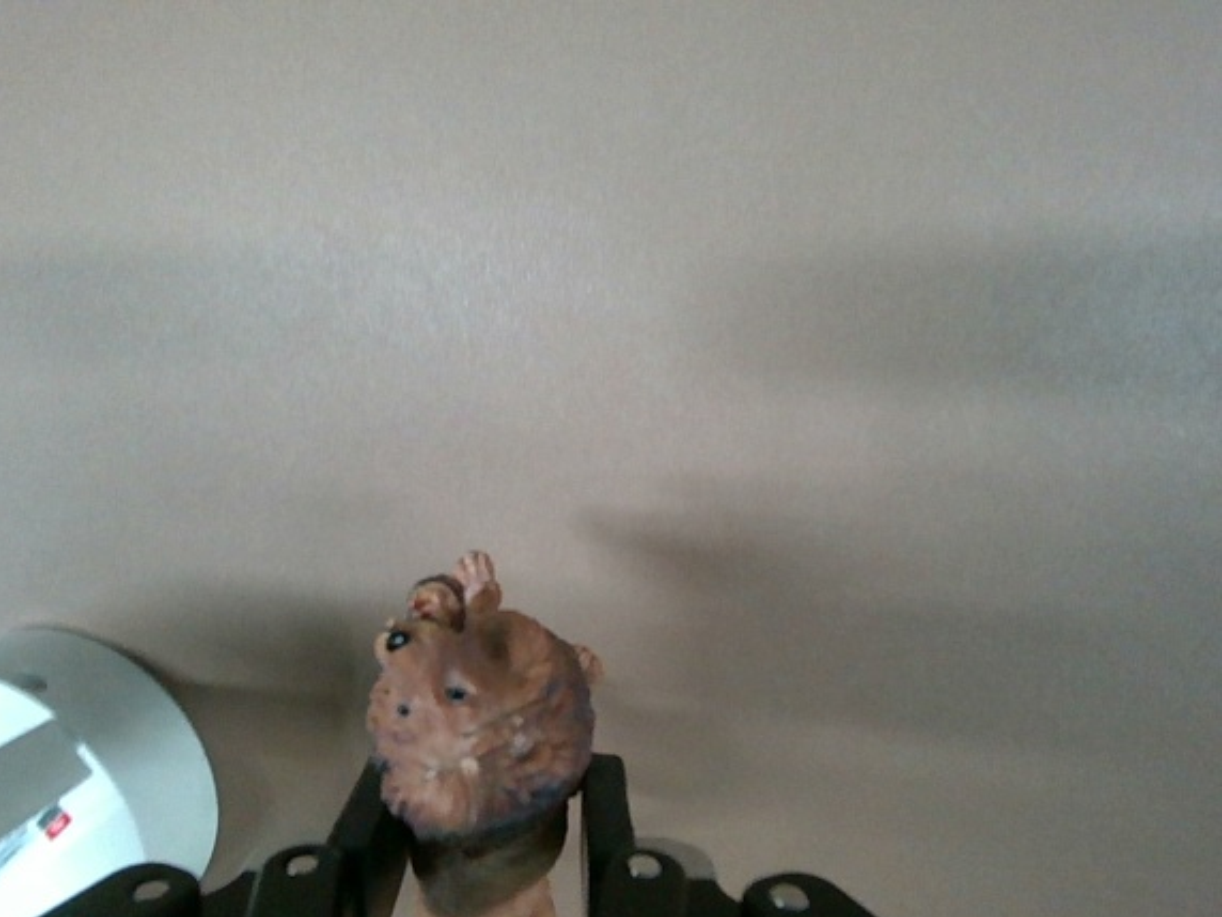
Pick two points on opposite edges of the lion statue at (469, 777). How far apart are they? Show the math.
True size ≈ 3.1 cm
Edge pixels: (377, 766), (576, 790)
Size in the image = √((576 − 377)² + (790 − 766)²) = 200 px
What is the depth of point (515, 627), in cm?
13.1
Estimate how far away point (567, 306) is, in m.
0.218
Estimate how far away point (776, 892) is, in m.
0.110
